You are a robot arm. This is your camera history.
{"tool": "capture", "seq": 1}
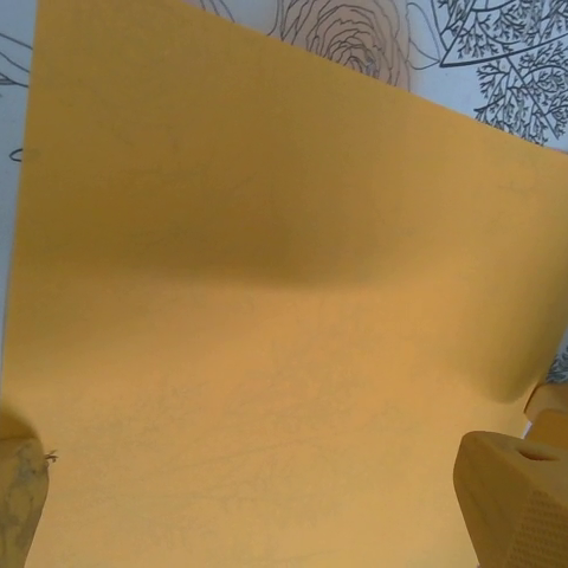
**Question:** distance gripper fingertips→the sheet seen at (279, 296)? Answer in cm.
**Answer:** The sheet seen at (279, 296) is 3.7 centimeters away.

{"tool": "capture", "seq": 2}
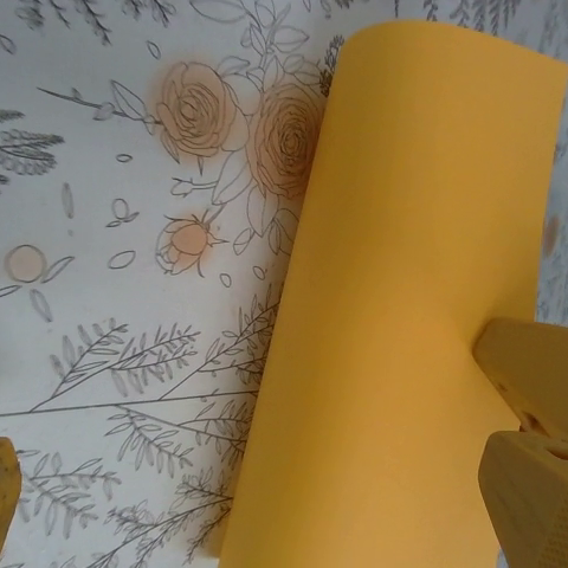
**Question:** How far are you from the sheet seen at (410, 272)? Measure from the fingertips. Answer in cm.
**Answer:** Looks like 8.0 centimeters.

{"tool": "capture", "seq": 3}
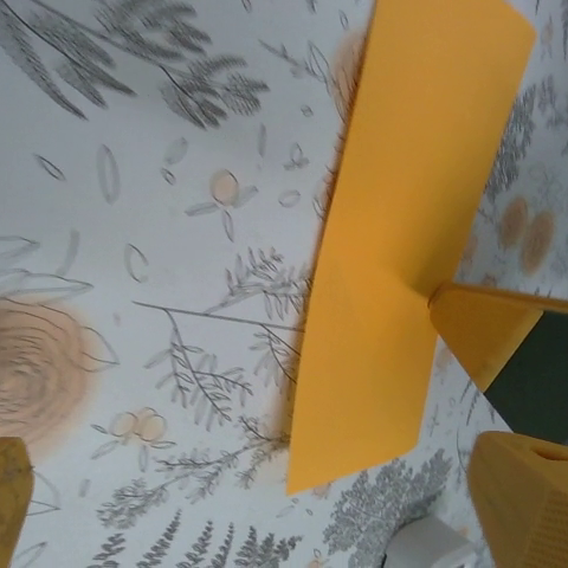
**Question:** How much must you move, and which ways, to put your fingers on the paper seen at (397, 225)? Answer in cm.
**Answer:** Shift 6.0 centimeters to the right, 1.3 centimeters up and 11.0 centimeters forward.

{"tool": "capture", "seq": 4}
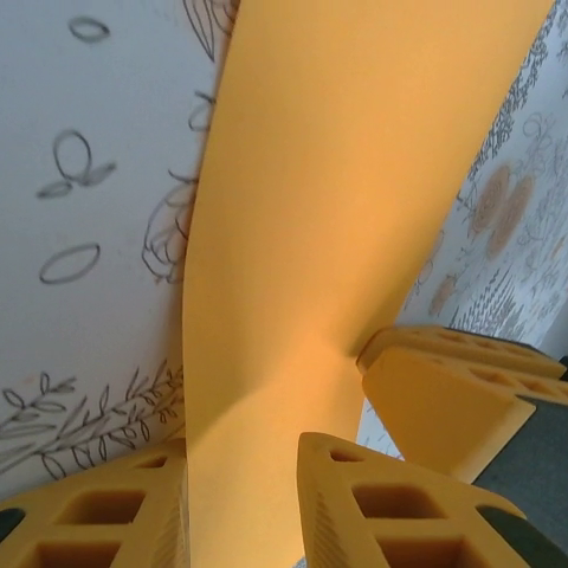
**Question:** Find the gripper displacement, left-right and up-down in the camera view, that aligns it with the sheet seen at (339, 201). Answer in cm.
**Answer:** Roughly 1.9 centimeters to the right and 4.5 centimeters up.

